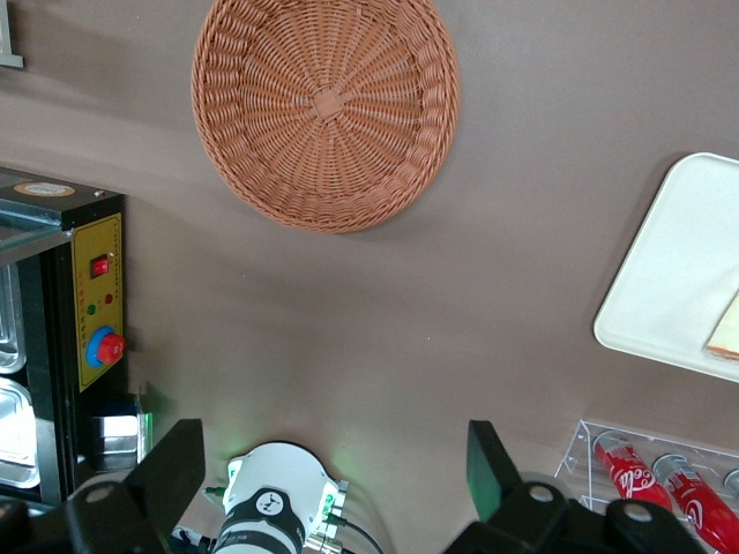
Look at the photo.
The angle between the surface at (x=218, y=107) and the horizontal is 59°.
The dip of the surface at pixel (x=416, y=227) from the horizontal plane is 0°.
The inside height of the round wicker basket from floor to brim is 1.8 inches.
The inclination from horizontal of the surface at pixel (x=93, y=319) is 87°.
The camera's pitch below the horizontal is 69°.
